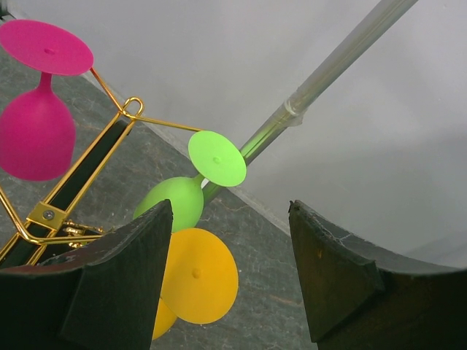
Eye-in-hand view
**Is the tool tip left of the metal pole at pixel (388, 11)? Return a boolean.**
True

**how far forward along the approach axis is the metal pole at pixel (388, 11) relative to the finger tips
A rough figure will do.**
6 in.

